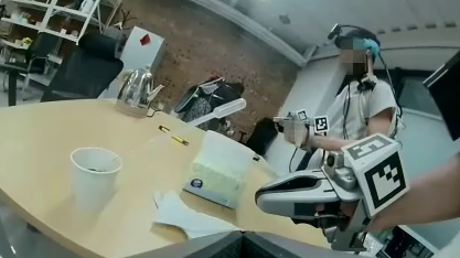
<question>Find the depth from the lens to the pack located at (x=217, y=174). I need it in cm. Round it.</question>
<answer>37 centimetres.</answer>
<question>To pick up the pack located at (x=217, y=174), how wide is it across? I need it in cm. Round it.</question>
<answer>12 centimetres.</answer>
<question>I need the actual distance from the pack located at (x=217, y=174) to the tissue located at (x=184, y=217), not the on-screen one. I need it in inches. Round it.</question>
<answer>5 inches.</answer>
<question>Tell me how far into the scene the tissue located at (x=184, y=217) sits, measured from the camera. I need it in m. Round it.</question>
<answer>0.28 metres.</answer>
